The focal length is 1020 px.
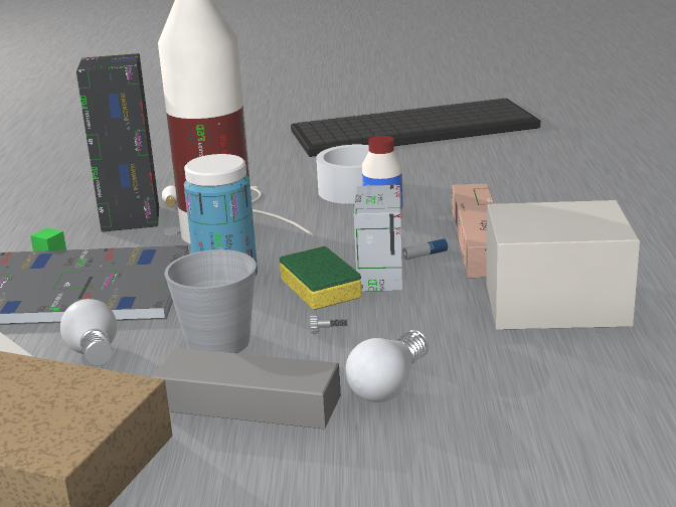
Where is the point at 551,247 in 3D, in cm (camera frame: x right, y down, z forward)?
(19.6, -0.5, 93.4)

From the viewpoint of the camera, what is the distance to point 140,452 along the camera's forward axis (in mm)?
786

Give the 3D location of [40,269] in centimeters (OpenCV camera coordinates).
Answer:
(-32.8, 1.7, 111.8)

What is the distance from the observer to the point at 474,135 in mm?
1512

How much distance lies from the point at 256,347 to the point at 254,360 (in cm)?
9.1

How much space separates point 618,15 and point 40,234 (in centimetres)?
152.2

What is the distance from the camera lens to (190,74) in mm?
1103

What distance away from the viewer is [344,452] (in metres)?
0.80

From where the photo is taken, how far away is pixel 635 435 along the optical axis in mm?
805

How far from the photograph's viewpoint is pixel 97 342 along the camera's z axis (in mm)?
907

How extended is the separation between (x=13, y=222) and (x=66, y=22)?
1337mm

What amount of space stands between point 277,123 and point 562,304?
78.0 centimetres

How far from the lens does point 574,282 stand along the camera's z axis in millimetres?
947

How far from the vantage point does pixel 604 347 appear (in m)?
0.93

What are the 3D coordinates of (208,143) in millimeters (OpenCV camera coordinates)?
(-145, -123, 1135)

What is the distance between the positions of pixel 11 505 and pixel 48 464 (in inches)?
1.90

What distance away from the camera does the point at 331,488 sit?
76.1 cm

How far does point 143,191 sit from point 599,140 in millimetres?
664
